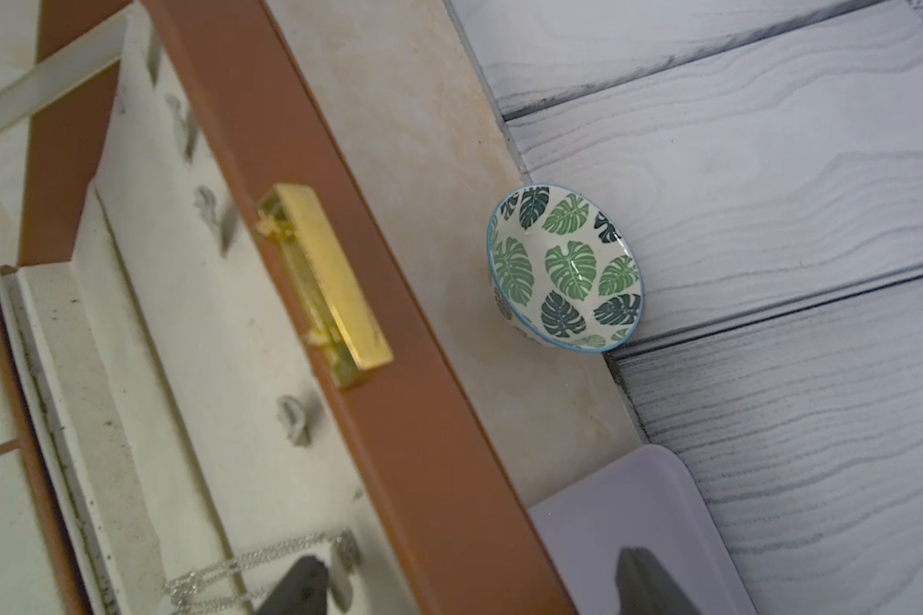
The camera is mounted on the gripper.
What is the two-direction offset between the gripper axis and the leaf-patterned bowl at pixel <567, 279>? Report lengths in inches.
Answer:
right by 2.9 in, down by 3.3 in
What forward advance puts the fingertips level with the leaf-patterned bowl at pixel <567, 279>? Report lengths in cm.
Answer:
28.2 cm
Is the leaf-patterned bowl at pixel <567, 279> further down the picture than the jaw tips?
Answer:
no
